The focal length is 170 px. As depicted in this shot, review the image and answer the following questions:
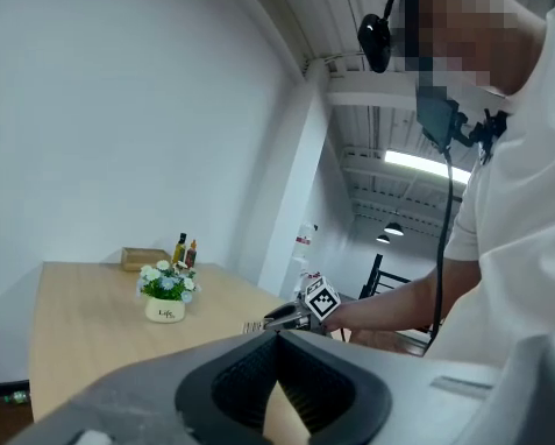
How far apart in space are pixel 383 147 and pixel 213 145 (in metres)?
2.745

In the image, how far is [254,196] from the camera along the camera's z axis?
1507 millimetres

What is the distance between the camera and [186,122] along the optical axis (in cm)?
86.8

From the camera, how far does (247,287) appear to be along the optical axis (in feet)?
3.289

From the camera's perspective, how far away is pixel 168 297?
1.460 ft

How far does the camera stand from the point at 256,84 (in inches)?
46.55

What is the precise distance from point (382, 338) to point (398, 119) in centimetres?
348.3

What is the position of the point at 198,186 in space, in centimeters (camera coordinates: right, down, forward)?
(-49.4, -22.9, 104.5)

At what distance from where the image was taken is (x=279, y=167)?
4.869ft

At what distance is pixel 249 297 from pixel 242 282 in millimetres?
219

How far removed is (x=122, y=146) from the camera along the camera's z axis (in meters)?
0.631

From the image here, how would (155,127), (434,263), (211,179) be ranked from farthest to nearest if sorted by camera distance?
1. (434,263)
2. (211,179)
3. (155,127)

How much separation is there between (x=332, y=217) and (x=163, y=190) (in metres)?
3.209

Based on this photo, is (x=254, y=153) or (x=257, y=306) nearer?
(x=257, y=306)

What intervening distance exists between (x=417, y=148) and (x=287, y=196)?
236.5 cm

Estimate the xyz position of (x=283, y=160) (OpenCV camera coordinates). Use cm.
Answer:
(5.1, -53.4, 147.8)

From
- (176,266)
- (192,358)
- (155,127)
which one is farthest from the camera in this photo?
(155,127)

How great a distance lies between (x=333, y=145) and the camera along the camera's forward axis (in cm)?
274.6

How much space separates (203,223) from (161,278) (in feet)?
2.444

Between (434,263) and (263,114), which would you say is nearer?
(263,114)

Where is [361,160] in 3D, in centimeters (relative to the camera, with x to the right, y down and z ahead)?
(159.6, -120.8, 315.4)

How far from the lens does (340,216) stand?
12.934 ft

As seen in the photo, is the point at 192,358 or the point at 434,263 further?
the point at 434,263
